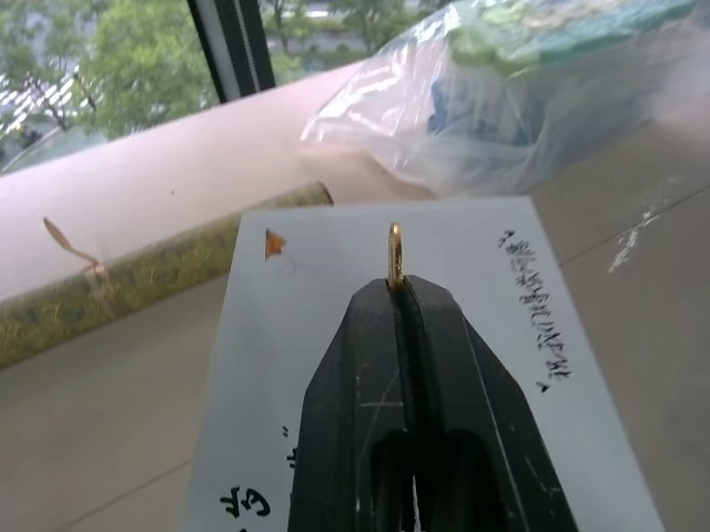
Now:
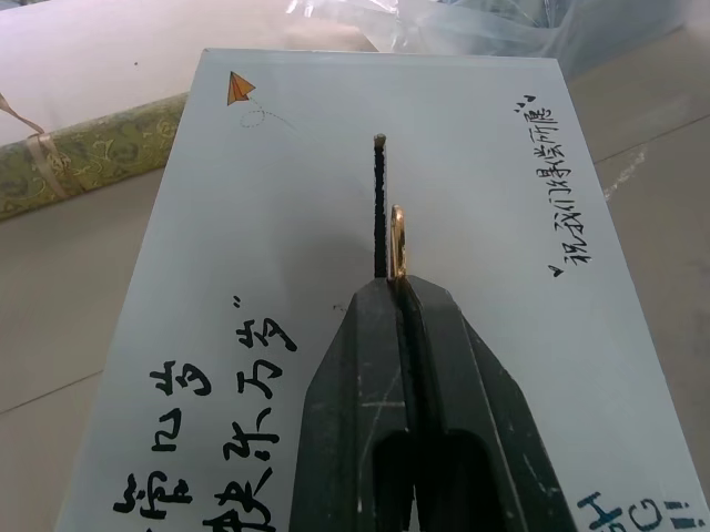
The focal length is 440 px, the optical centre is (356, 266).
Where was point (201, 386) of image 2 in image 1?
[258, 503]
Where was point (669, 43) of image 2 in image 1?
[640, 138]
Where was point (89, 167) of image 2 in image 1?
[136, 291]
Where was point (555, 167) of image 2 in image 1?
[535, 294]
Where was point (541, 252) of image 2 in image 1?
[530, 368]
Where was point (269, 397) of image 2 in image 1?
hidden
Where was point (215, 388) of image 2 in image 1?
[270, 504]
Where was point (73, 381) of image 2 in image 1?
[122, 494]
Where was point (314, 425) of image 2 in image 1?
on the gripper
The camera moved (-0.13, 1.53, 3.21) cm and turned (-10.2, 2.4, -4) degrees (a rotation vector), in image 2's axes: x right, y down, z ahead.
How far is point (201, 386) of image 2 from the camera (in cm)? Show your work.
Same point in image 1: (258, 503)
Lens distortion: small
With the camera's turn undone = (258, 503) rotated by (10.2, -2.4, 4) degrees = (234, 404)
Parallax in x = 234 - 201 = 33 px
Pixels from centre = 234 - 356 = -122 px
Depth = (focal length * move right - pixels from centre * move ahead) / parallax = (440 * (-0.13) - (-122) * 3.21) / 33 = (-57.2 - (-391.62)) / 33 = 334.42 / 33 = 10.1 cm
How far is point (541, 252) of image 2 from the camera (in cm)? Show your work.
Same point in image 1: (530, 368)
Lens distortion: small
With the camera's turn undone = (530, 368) rotated by (10.2, -2.4, 4) degrees = (500, 298)
Parallax in y = 298 - 252 = 46 px
Pixels from centre = 298 - 266 = 32 px
Depth = (focal length * move down - pixels from centre * move ahead) / parallax = (440 * 1.53 - 32 * 3.21) / 46 = (673.2 - 102.72) / 46 = 570.48 / 46 = 12.4 cm
